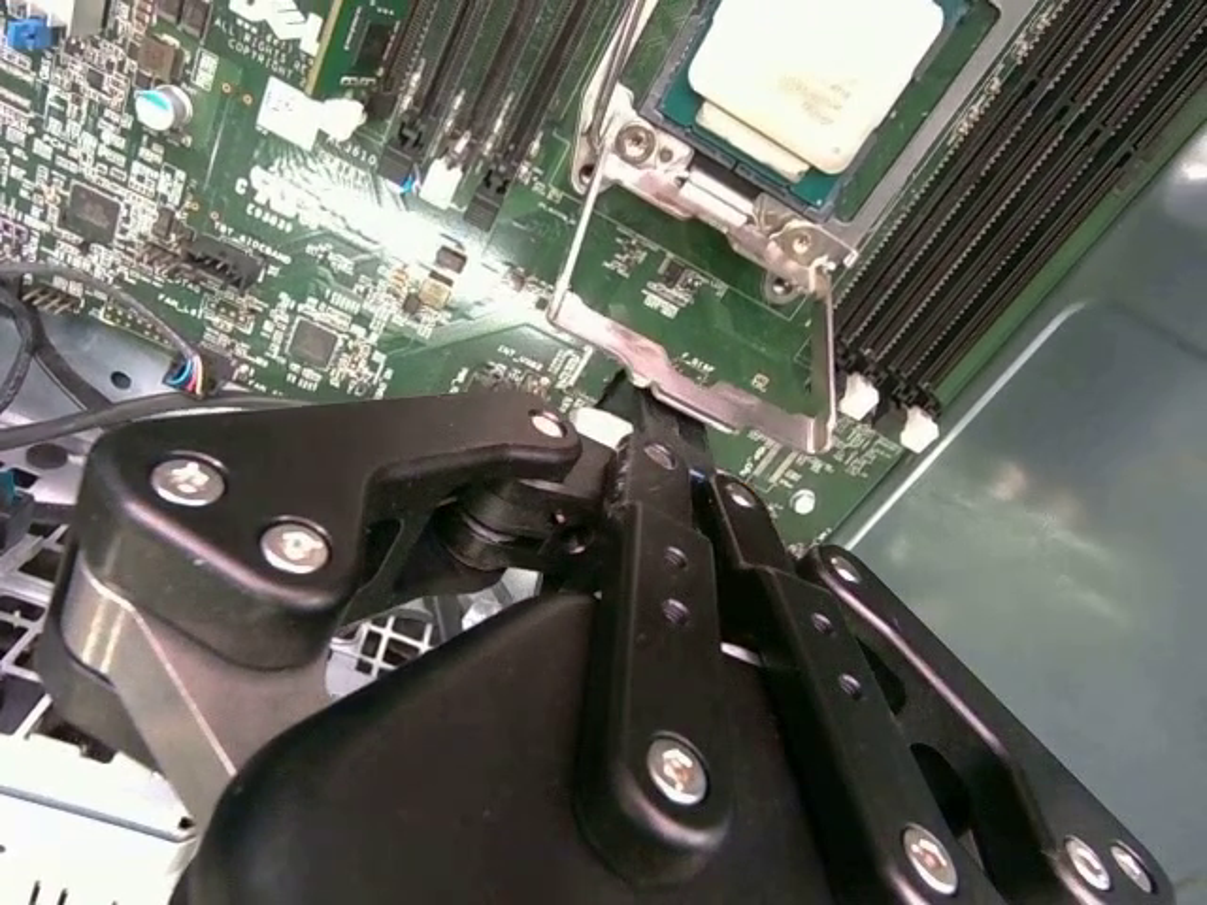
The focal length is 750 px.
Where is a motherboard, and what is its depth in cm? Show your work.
Position in the image: (336, 187)
Endpoints: (87, 271), (1060, 271)
Apparent size = 1060 - 87 = 973 px
Physical size: about 24.8 cm
Distance = focal length * physical size / apparent size = 750 * 24.8 / 973 = 19.1 cm
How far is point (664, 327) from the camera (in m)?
0.197
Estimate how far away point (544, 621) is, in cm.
8.0
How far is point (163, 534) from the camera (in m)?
0.063
